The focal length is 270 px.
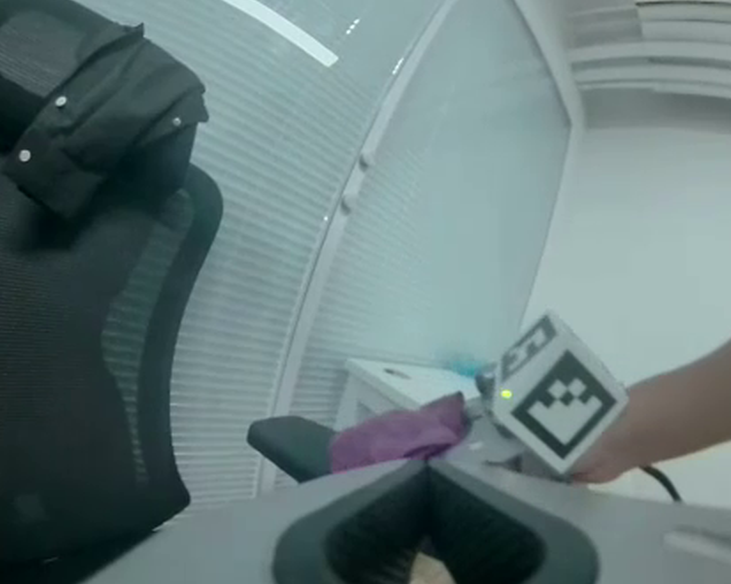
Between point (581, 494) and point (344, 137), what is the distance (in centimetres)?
68.0

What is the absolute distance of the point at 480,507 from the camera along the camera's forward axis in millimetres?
59

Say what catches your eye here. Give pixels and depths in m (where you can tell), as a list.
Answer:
- dark garment (103,112)
- cloth (393,432): 0.196 m

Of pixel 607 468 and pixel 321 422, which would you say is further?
pixel 321 422

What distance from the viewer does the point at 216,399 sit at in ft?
1.663

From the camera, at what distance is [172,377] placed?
45.6cm

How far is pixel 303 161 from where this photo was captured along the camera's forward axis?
1.786 feet

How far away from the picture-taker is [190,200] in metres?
0.400

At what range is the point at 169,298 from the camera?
365 millimetres

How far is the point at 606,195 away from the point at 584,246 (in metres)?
0.391

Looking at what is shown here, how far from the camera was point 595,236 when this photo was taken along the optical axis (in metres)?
1.143

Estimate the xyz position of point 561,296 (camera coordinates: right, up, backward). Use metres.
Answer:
(1.021, 0.002, -1.170)

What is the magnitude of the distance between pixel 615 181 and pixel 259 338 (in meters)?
1.958

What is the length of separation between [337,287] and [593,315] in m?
1.255

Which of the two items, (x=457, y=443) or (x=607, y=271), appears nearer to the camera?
(x=457, y=443)

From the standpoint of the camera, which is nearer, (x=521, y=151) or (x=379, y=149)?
(x=379, y=149)

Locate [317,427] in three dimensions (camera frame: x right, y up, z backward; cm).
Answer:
(-6.4, -16.6, -30.8)

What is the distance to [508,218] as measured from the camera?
991mm
